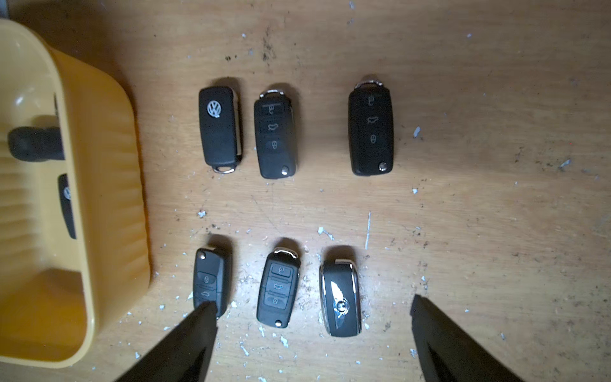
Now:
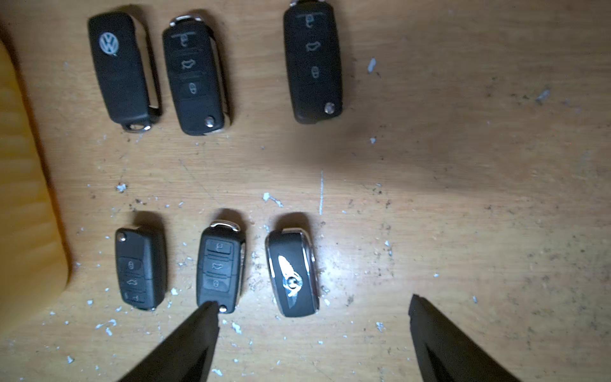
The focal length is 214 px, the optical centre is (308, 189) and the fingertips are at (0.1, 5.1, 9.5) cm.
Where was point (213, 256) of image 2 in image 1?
[275, 278]
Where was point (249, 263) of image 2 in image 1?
[300, 285]
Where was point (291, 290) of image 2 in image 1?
[339, 313]
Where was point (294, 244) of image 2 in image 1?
[345, 273]
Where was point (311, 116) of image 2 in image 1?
[367, 171]
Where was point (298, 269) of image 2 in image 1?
[347, 295]
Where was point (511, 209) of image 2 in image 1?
[537, 258]
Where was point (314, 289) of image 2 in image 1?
[358, 313]
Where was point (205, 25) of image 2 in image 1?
[287, 98]
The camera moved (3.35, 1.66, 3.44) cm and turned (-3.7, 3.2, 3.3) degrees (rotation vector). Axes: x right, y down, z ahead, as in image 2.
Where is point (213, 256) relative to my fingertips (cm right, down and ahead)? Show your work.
In image 1: (275, 278)
Lens distortion: small
Without the rotation = (275, 278) rotated by (3.7, -3.2, -3.3) degrees = (268, 265)
Parallax in x = 268 − 213 = 55 px
Pixels from centre = 268 − 308 = -40 px
Depth = (focal length × move right − pixels from centre × move ahead) / parallax = (214 × 3.35 − (-40) × 3.44) / 55 = (716.9 − (-137.6)) / 55 = 854.5 / 55 = 15.5 cm
Right of the camera ≈ -7.0 cm
Down from the camera ≈ 4.6 cm
Offset = (right, down, depth) − fingertips = (-7.0, 4.6, 15.5) − (0.1, 5.1, 9.5) = (-7.1, -0.5, 6.0) cm
Would the fingertips close on that exact spot? no
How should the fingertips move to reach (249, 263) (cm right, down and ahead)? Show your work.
In image 1: (300, 285)
Lens distortion: small
Without the rotation = (300, 285) rotated by (3.7, -3.2, -3.3) degrees = (293, 270)
Parallax in x = 293 − 249 = 44 px
Pixels from centre = 293 − 308 = -15 px
Depth = (focal length × move right − pixels from centre × move ahead) / parallax = (214 × 3.35 − (-15) × 3.44) / 44 = (716.9 − (-51.6)) / 44 = 768.5 / 44 = 17.5 cm
Right of the camera ≈ -4.9 cm
Down from the camera ≈ 5.7 cm
Offset = (right, down, depth) − fingertips = (-4.9, 5.7, 17.5) − (0.1, 5.1, 9.5) = (-5.0, 0.6, 8.0) cm
Would the fingertips close on that exact spot? no
